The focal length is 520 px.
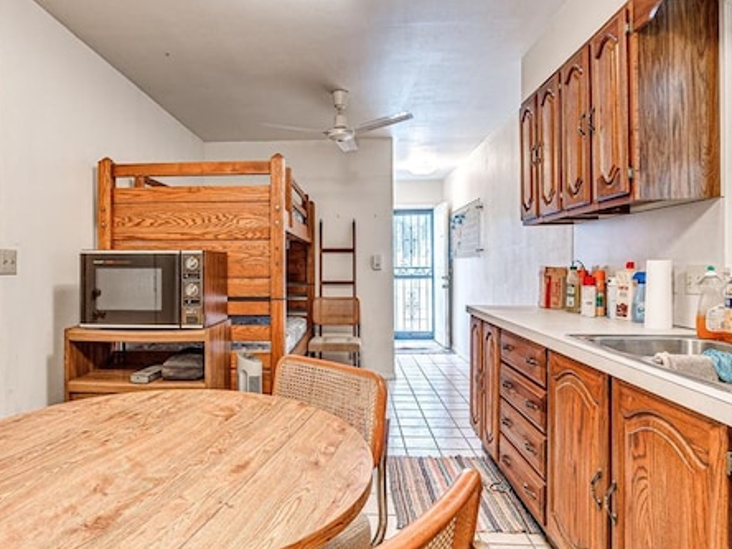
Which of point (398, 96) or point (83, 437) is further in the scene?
point (398, 96)

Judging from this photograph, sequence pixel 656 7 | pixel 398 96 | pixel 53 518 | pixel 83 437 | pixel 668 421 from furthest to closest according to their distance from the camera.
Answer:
pixel 398 96
pixel 656 7
pixel 668 421
pixel 83 437
pixel 53 518

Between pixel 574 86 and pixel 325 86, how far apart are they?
5.94 ft

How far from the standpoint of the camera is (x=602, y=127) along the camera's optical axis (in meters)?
2.18

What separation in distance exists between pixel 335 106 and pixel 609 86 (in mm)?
2258

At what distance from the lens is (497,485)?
2679 millimetres

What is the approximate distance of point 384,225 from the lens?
17.1 ft

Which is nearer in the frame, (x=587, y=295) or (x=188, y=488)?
(x=188, y=488)

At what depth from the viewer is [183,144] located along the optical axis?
15.1ft

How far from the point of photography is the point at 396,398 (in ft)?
14.5

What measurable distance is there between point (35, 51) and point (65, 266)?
3.44ft

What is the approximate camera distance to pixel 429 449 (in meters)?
3.20

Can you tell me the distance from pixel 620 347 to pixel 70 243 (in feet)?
8.50

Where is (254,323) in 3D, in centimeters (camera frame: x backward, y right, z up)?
(-274, -61, -27)

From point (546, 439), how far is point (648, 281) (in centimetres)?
74

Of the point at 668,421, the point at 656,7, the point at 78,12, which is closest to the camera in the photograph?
the point at 668,421

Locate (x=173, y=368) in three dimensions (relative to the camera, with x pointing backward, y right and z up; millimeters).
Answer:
(-2300, -892, -435)

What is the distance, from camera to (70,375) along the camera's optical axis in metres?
2.19

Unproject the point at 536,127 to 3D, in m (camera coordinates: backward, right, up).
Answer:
(-2.90, 0.89, 0.78)

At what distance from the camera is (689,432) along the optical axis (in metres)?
1.20

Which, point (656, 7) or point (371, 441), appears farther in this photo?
point (656, 7)

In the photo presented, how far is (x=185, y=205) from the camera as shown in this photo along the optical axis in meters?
2.62

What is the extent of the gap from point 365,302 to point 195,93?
8.26 ft
